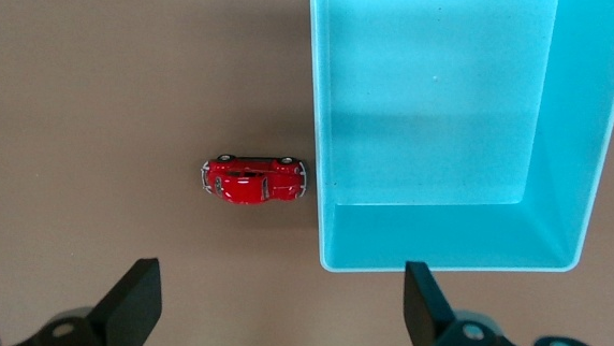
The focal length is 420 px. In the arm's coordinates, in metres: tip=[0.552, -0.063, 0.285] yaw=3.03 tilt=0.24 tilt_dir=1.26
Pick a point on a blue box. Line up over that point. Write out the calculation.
Blue box: at (319, 76)
Where the gripper would land: (313, 84)
Gap right in the picture ≈ 0.008 m
Gap up in the picture ≈ 0.031 m
Picture right, in the arm's axes = (cos(yaw), sin(yaw)) = (cos(3.03), sin(3.03)) = (-0.994, 0.111)
Picture up, in the arm's axes = (-sin(yaw), cos(yaw)) = (-0.111, -0.994)
Move = gap right × picture right + gap up × picture up = 0.008 × (-0.994, 0.111) + 0.031 × (-0.111, -0.994) = (-0.011, -0.030) m
New position = tip + move = (0.552, -0.063) + (-0.011, -0.030) = (0.541, -0.093) m
Length of the move = √((-0.011)² + (-0.030)²) = 0.032 m
Lined up to begin with (within 0.02 m)? 0.032 ≥ 0.02, so no
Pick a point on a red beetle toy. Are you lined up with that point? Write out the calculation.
Red beetle toy: at (253, 178)
Where the gripper would land: (313, 84)
Gap right in the picture ≈ -0.063 m
Gap up in the picture ≈ -0.094 m
Picture right, in the arm's axes = (cos(yaw), sin(yaw)) = (cos(3.03), sin(3.03)) = (-0.994, 0.111)
Picture up, in the arm's axes = (-sin(yaw), cos(yaw)) = (-0.111, -0.994)
Move = gap right × picture right + gap up × picture up = -0.063 × (-0.994, 0.111) + (-0.094) × (-0.111, -0.994) = (0.073, 0.086) m
New position = tip + move = (0.552, -0.063) + (0.073, 0.086) = (0.625, 0.023) m
Length of the move = √(0.073² + 0.086²) = 0.113 m
Lined up (within 0.02 m)? 0.113 ≥ 0.02, so no
